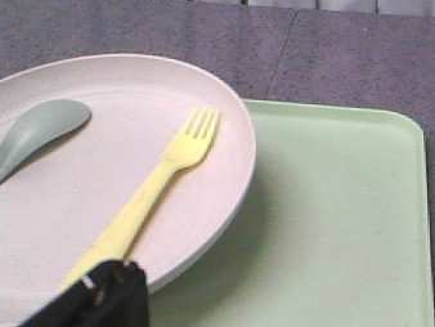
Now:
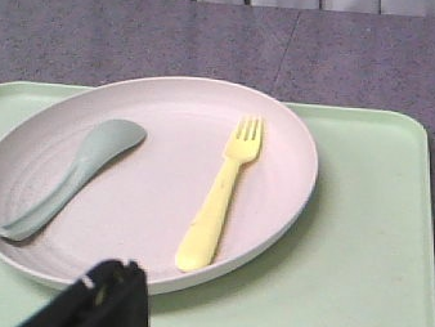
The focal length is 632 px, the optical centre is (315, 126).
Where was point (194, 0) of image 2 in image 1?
[191, 0]
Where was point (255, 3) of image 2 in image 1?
[252, 2]
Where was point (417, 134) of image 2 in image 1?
[414, 134]
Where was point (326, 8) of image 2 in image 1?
[323, 7]
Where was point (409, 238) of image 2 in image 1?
[406, 238]
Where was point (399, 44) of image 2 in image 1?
[396, 44]
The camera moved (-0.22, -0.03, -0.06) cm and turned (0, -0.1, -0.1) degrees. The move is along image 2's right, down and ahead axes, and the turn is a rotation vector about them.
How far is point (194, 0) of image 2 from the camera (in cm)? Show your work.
Match in image 1: (191, 0)
Lens distortion: small
Without the rotation = (191, 0) rotated by (0, 0.1, 0.1) degrees = (192, 0)
Disparity in x = 192 - 194 = -2 px, too small to triangulate
Depth by eye ≈ 75.4 cm
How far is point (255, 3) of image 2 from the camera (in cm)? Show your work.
Match in image 1: (252, 2)
Lens distortion: small
Without the rotation = (252, 2) rotated by (0, 0.1, 0.1) degrees = (253, 2)
Disparity in x = 253 - 255 = -2 px, too small to triangulate
Depth by eye ≈ 75.0 cm
